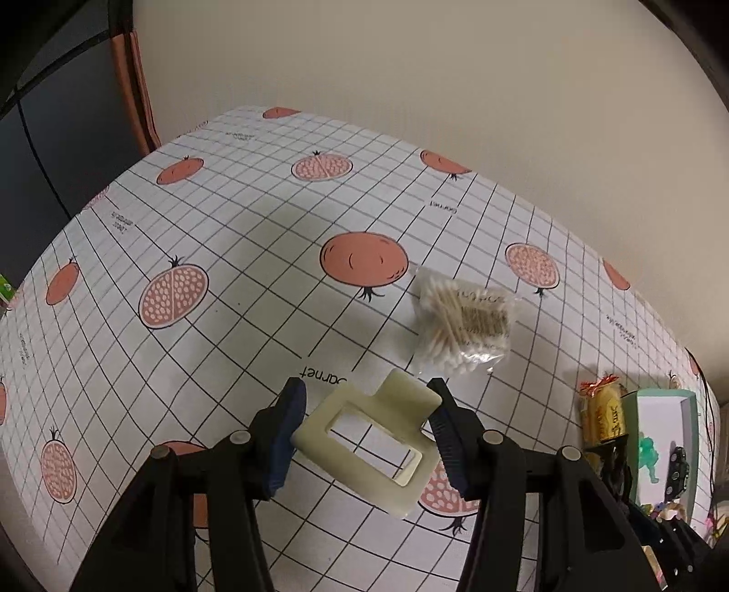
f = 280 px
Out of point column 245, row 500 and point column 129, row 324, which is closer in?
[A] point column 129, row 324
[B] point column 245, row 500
B
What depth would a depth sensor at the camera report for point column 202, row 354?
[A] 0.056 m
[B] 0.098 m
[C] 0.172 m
C
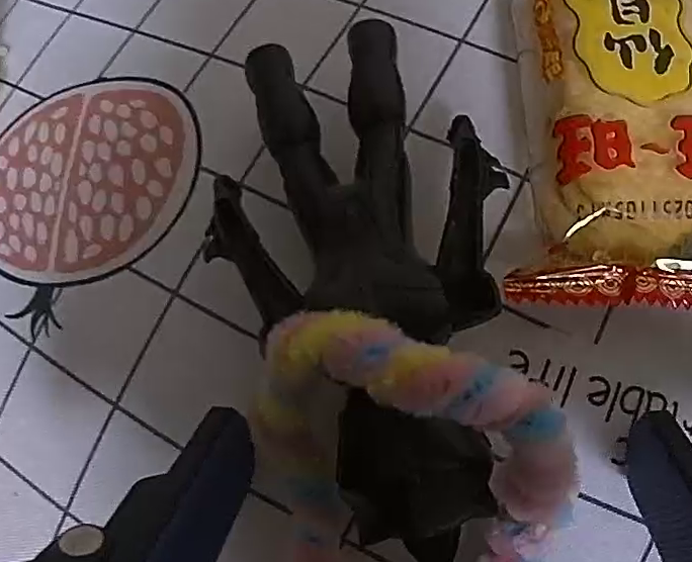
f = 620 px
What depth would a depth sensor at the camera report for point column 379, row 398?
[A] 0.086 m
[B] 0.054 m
A
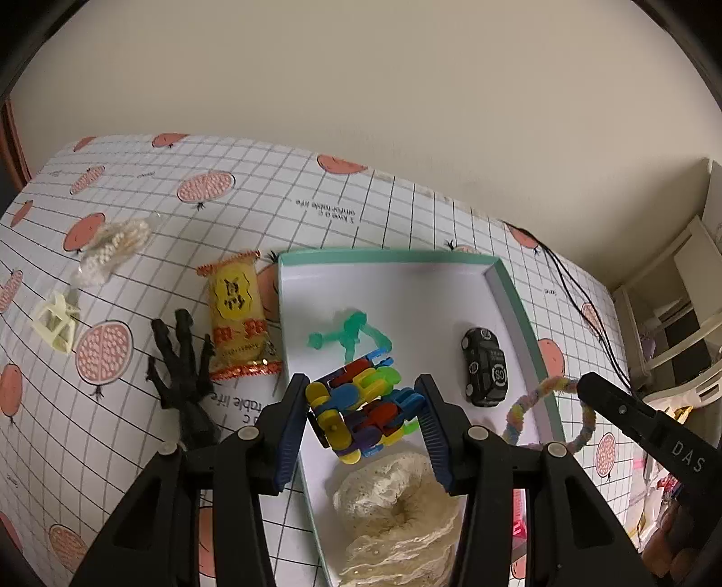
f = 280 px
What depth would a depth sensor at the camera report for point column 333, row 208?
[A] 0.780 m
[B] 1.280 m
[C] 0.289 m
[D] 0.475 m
C
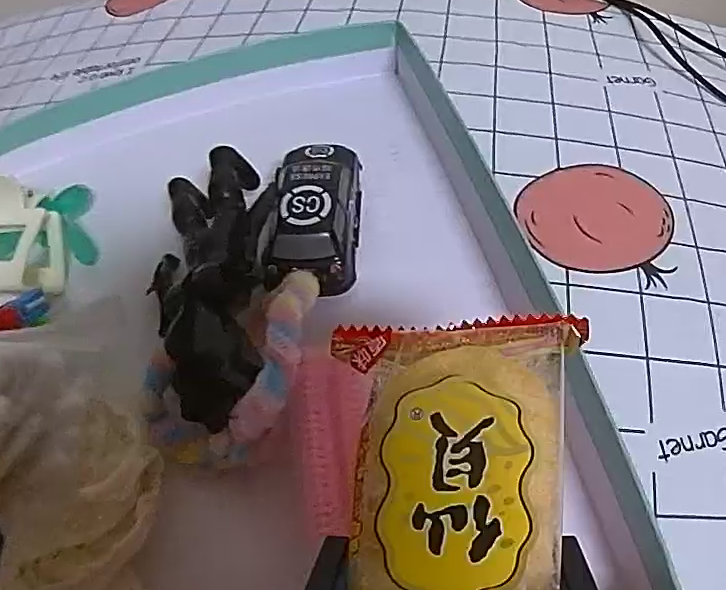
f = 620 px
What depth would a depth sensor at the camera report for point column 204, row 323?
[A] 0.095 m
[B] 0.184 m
B
